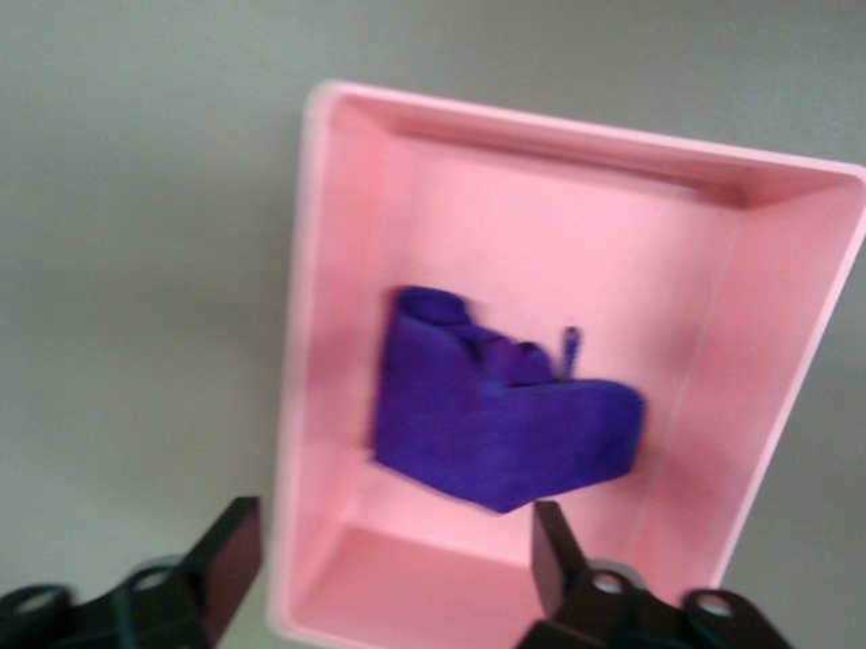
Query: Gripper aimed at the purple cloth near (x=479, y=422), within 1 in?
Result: No
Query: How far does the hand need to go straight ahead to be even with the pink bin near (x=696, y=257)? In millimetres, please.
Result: 168 mm
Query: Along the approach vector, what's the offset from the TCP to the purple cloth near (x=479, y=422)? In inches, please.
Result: 6.3 in
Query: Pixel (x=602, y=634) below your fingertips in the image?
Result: Yes
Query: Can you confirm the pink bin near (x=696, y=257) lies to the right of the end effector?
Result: Yes
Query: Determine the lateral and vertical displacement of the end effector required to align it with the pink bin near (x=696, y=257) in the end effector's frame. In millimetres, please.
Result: Right: 173 mm; up: 84 mm
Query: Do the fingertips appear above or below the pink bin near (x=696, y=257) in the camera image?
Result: Below
